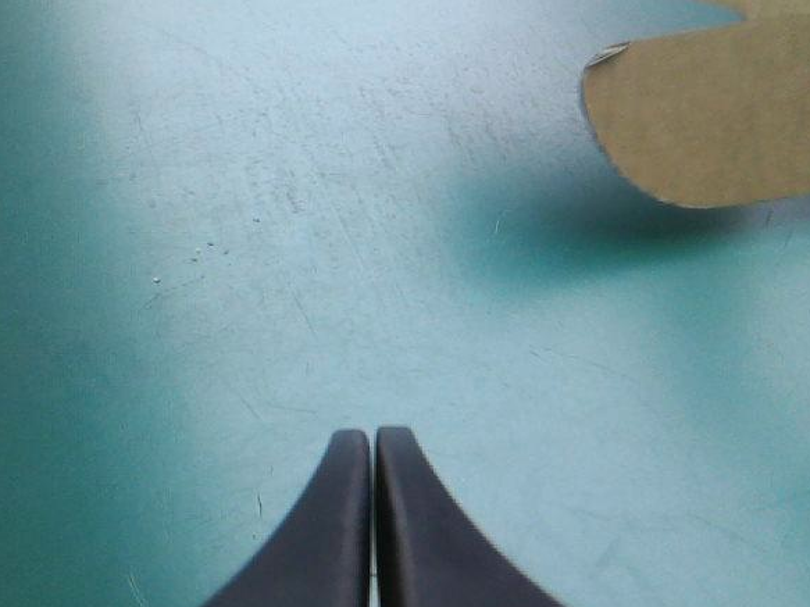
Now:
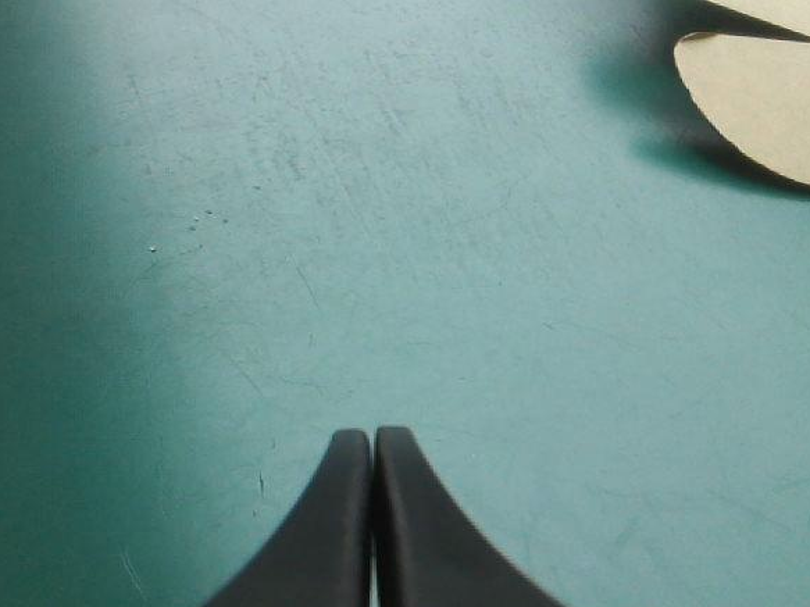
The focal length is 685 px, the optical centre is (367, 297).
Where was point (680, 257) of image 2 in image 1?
[659, 287]
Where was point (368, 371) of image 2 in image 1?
[362, 398]
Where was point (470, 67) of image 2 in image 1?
[460, 103]
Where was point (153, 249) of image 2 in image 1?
[157, 280]
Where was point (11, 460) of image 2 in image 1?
[21, 484]
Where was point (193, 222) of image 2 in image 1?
[195, 254]
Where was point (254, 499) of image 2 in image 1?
[253, 521]
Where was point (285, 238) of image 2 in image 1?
[283, 268]
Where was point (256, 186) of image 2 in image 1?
[255, 219]
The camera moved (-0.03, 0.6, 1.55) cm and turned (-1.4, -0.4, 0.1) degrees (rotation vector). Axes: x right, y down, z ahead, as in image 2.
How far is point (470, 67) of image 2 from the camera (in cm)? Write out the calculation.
Same point in image 1: (460, 103)
Lens distortion: small
Corrected for the turn = (460, 103) rotated by (1.4, 0.4, -0.1) degrees = (465, 84)
Disparity in y = 84 - 67 = 17 px
Pixels from centre = 84 - 297 = -213 px
Depth = (focal length * move down - pixels from centre * move ahead) / disparity = (685 * 0.6 - (-213) * 1.55) / 17 = (411 - (-330.15)) / 17 = 741.15 / 17 = 43.6 cm
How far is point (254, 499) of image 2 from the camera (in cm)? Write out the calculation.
Same point in image 1: (253, 521)
Lens distortion: small
Corrected for the turn = (253, 521) rotated by (1.4, 0.4, -0.1) degrees = (259, 503)
Disparity in x = 259 - 254 = 5 px, too small to triangulate
Estimated depth: about 26.6 cm
